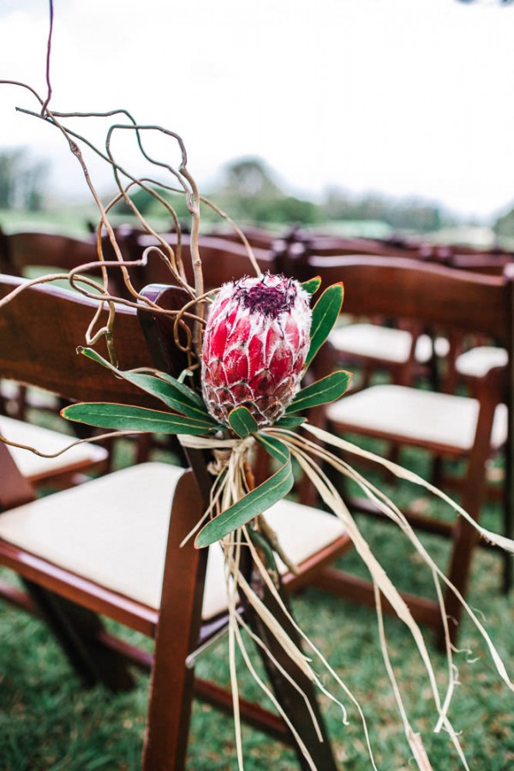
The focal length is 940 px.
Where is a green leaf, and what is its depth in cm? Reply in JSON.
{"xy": [133, 419], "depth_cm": 78.5}
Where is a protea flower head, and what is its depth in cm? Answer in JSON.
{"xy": [255, 347], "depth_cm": 76.8}
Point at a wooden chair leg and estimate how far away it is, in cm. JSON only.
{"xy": [81, 640], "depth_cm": 122.2}
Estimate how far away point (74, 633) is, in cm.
121.4
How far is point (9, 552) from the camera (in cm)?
102.0
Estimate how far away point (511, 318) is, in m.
1.285
